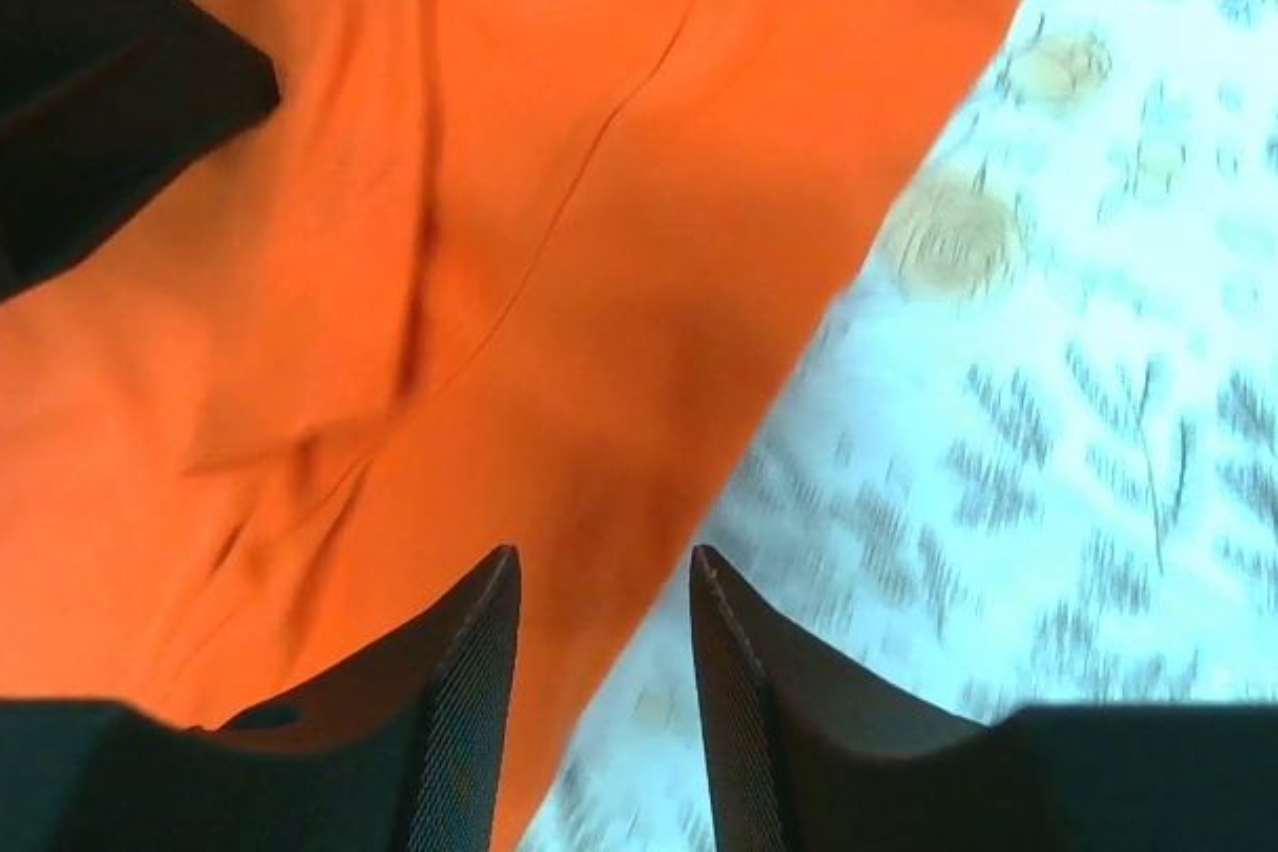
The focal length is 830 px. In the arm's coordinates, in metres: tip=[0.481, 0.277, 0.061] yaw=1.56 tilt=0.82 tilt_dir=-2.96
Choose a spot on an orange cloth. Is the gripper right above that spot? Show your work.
Orange cloth: pixel (499, 295)
Spot straight below the gripper: (639, 531)
Gap right in the picture ≈ -0.030 m
Gap up in the picture ≈ 0.052 m
Picture right, in the arm's axes = (cos(yaw), sin(yaw)) = (cos(1.56), sin(1.56)) = (0.011, 1.000)
Picture up, in the arm's axes = (-sin(yaw), cos(yaw)) = (-1.000, 0.011)
Move = gap right * picture right + gap up * picture up = -0.030 * (0.011, 1.000) + 0.052 * (-1.000, 0.011) = (-0.052, -0.029) m
New position = tip + move = (0.481, 0.277) + (-0.052, -0.029) = (0.429, 0.248) m
Length of the move = sqrt((-0.052)^2 + (-0.029)^2) = 0.060 m
Lined up (within 0.02 m)? 0.060 >= 0.02, so no
